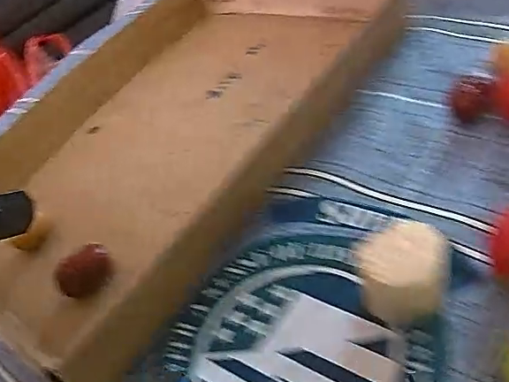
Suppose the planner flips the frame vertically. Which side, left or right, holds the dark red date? left
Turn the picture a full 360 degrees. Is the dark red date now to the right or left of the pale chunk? left
